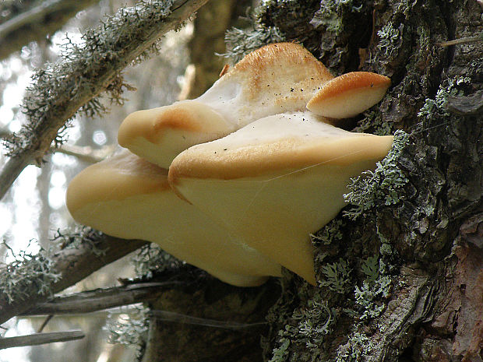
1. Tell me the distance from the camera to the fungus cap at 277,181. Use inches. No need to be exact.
12 in, roughly.
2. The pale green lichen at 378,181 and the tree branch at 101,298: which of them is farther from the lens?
My answer is the tree branch.
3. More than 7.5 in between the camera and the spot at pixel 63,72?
yes
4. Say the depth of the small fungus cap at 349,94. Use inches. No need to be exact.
That's 13 in.
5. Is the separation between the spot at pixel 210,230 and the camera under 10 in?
no
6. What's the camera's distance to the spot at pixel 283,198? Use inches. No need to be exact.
It's about 12 in away.
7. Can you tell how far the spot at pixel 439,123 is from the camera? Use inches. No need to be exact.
It's 12 in away.
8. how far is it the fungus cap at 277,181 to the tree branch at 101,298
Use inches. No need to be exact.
It's about 7 in.
